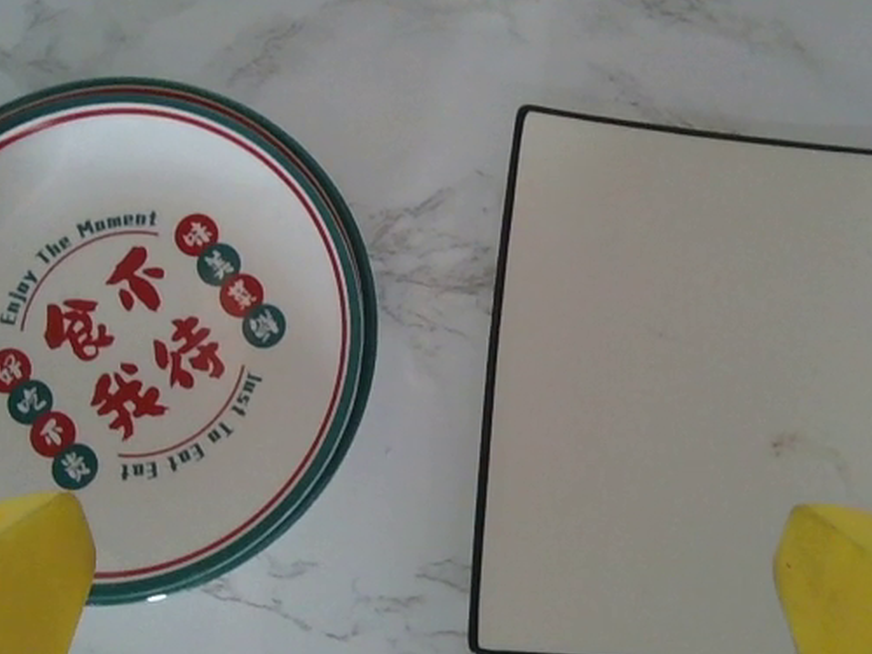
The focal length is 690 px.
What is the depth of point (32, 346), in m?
0.253
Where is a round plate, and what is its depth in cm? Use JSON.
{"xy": [117, 335], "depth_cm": 25.5}
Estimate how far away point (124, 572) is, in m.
0.236
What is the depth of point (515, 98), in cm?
30.4
